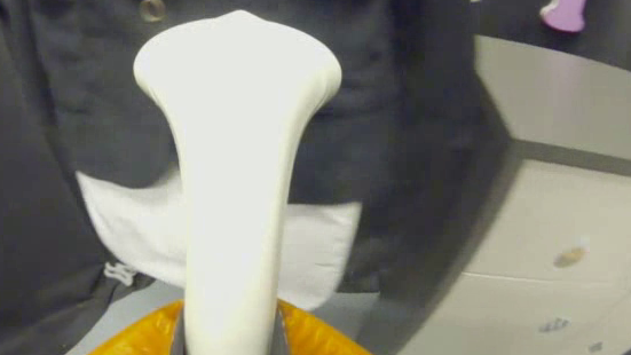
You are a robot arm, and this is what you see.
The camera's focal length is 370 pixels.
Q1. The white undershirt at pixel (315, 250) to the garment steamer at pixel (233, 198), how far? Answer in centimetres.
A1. 22.0 cm

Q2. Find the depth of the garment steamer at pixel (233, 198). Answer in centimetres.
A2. 13.2 cm

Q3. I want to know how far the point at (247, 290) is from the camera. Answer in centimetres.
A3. 12.1 cm

